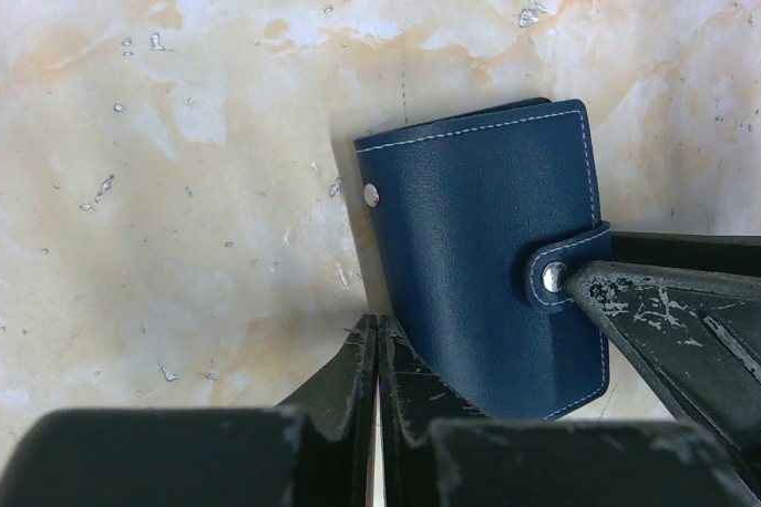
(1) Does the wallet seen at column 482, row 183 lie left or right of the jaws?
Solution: Right
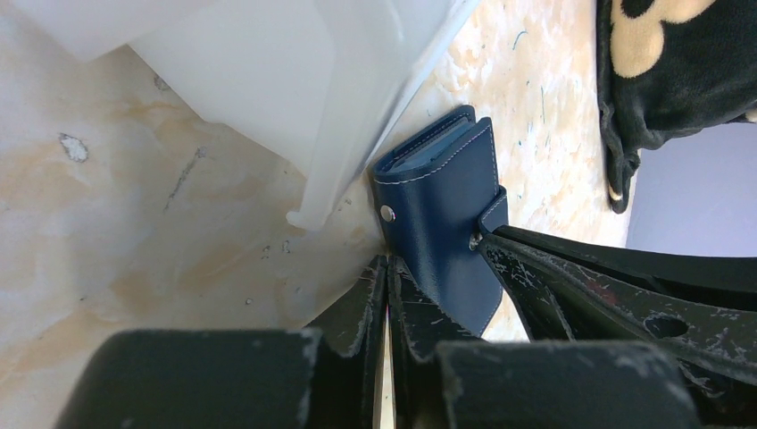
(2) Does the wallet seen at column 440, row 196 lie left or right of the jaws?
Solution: Right
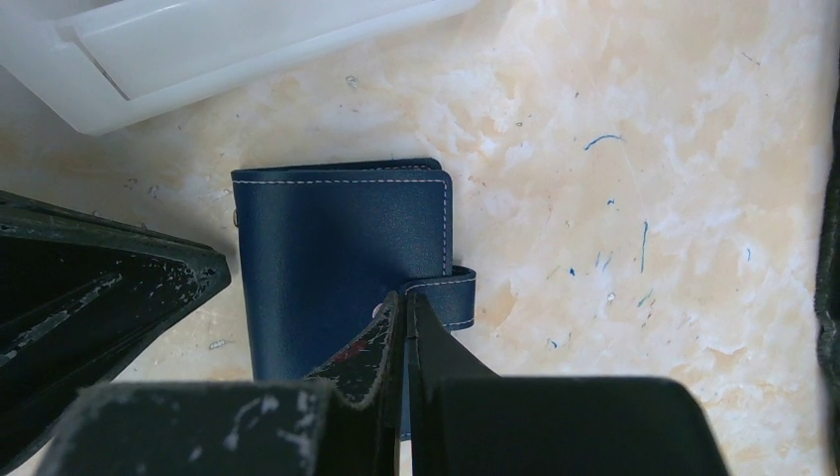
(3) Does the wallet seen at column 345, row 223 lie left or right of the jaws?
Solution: Left
